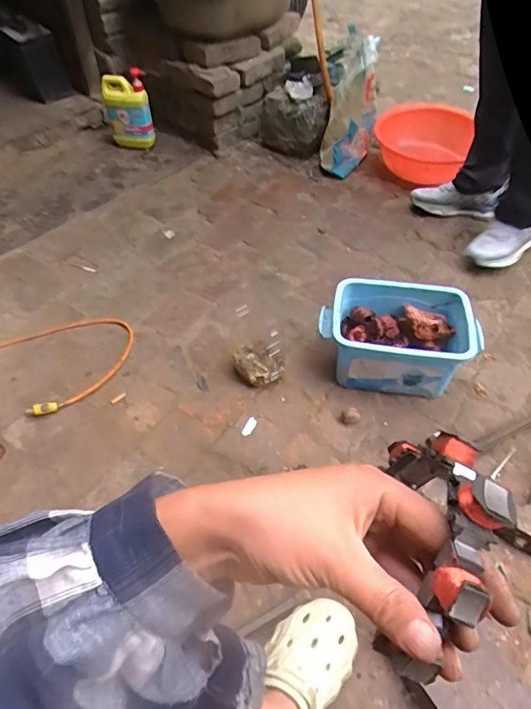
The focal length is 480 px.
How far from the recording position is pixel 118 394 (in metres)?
1.003

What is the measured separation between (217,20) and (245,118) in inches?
13.07

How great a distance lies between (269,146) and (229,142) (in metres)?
0.135

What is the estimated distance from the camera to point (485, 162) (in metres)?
1.221

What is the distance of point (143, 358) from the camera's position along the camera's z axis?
1.080 metres

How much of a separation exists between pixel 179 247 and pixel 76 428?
587mm

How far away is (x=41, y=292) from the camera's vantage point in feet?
4.128

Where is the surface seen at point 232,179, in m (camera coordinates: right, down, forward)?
(-0.102, -0.543, 1.495)

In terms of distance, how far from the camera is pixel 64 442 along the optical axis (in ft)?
3.128

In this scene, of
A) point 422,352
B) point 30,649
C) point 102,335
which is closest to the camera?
point 30,649

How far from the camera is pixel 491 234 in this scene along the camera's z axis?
1.156 metres

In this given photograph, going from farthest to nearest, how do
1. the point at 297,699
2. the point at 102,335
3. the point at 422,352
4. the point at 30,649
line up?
1. the point at 102,335
2. the point at 422,352
3. the point at 297,699
4. the point at 30,649

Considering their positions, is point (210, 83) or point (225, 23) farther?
point (210, 83)

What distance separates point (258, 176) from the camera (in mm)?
1521

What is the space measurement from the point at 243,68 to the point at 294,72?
17.5 cm

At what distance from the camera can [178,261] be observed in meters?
1.294

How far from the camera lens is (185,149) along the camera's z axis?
1.635 metres

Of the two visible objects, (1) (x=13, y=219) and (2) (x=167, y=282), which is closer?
(2) (x=167, y=282)

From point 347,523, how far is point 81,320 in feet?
3.464

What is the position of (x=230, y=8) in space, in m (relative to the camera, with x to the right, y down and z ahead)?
(-0.090, -0.896, 1.249)

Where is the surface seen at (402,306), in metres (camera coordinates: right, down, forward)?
(0.279, -0.097, 0.981)

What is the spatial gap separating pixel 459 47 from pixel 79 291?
212.0 centimetres

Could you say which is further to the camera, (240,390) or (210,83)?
(210,83)
